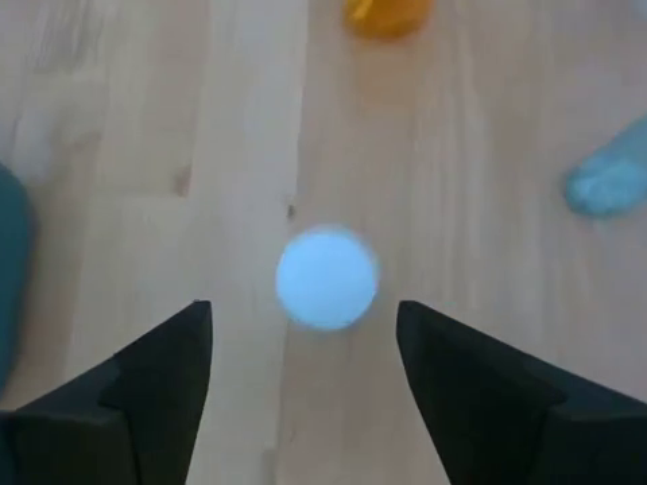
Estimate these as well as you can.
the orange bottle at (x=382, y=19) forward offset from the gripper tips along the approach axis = 0.103 metres
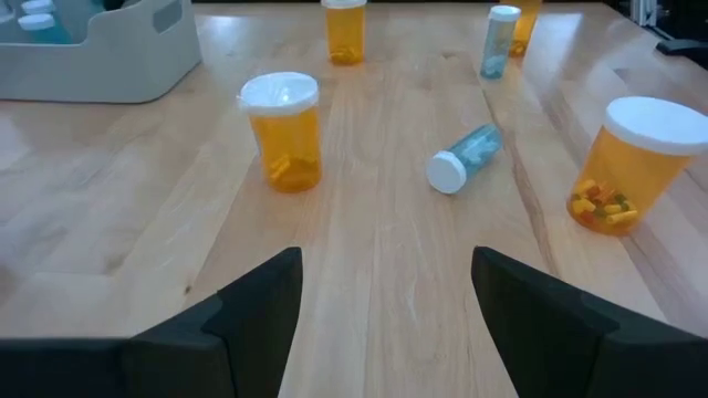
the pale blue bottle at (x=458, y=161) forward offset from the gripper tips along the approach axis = 0.119 metres
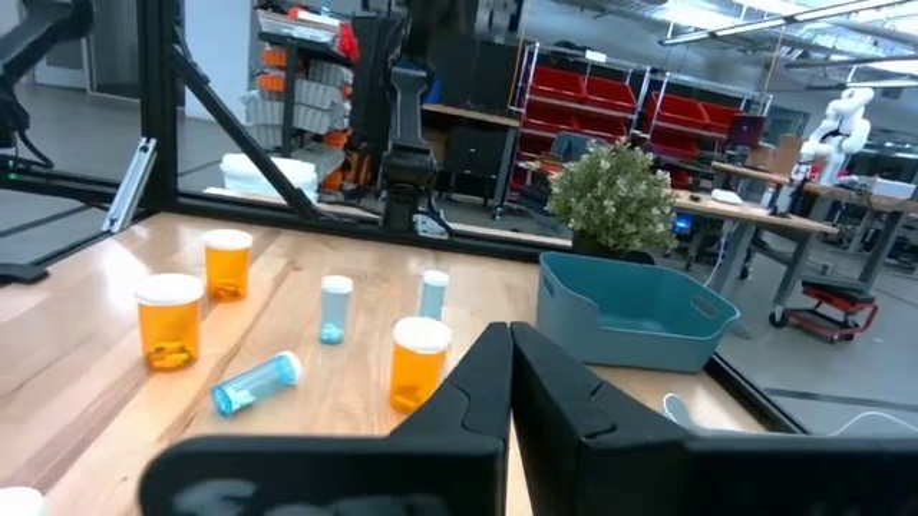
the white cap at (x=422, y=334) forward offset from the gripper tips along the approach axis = 0.217 metres
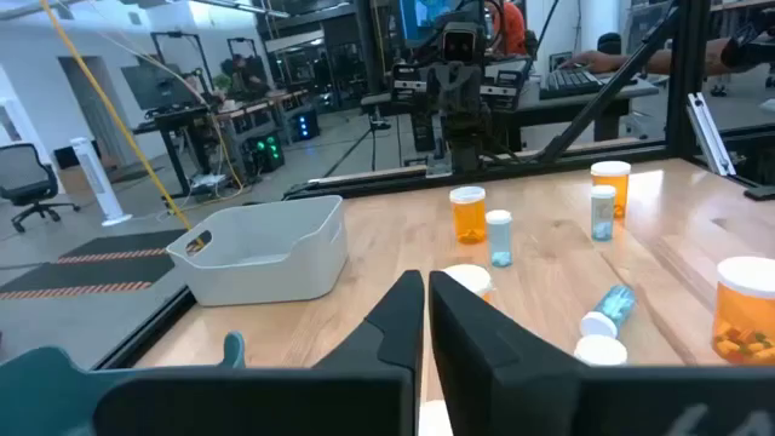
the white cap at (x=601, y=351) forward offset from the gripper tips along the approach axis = 0.091 metres
